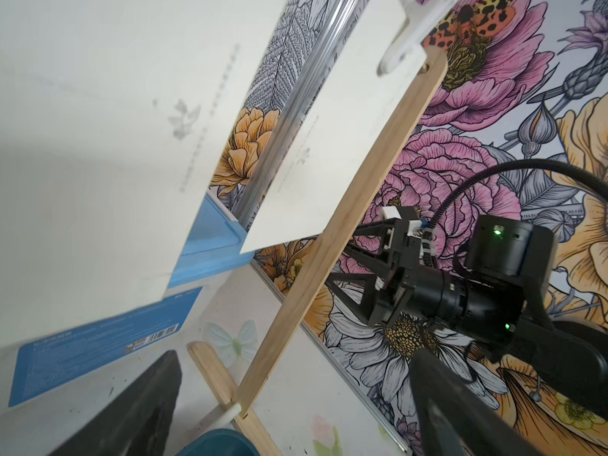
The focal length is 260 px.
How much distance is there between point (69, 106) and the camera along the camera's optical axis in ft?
0.233

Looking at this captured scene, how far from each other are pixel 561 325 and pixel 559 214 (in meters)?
0.292

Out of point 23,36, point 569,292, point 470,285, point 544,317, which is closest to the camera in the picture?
point 23,36

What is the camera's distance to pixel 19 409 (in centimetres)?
26.5

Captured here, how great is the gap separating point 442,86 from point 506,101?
108mm

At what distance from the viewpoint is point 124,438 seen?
0.066 m

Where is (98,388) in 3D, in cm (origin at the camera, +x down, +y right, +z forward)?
(18.4, -25.1, 31.3)

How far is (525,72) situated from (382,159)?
0.412 m

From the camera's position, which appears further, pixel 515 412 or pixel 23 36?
pixel 515 412

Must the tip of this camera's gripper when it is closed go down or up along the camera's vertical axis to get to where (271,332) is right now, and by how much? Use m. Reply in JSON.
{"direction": "down", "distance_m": 0.073}

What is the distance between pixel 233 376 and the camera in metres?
0.415

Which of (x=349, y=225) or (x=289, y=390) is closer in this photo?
(x=349, y=225)

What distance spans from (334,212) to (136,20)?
205 mm

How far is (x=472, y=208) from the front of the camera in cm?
48.4

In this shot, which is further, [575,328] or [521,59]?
[521,59]

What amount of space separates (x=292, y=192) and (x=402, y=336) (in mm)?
513

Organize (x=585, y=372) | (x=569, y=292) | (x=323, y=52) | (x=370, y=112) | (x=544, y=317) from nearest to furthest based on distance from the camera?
1. (x=370, y=112)
2. (x=585, y=372)
3. (x=544, y=317)
4. (x=569, y=292)
5. (x=323, y=52)

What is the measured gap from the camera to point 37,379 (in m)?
0.249

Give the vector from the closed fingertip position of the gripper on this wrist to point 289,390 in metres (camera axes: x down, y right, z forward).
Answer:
(0.218, -0.024, 0.357)

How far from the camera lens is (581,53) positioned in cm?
39.5

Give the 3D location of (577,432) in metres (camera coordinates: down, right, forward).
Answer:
(0.306, 0.437, 0.428)

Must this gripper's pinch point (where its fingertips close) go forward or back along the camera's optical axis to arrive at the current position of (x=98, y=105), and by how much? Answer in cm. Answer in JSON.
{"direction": "back", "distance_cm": 2.2}

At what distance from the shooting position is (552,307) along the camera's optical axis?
17.05 inches

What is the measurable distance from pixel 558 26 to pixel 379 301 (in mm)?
505

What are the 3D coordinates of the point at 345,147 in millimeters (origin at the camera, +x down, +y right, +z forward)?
(-54, 30, 182)

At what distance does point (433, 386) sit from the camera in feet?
0.275

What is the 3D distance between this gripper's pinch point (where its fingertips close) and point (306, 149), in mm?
104
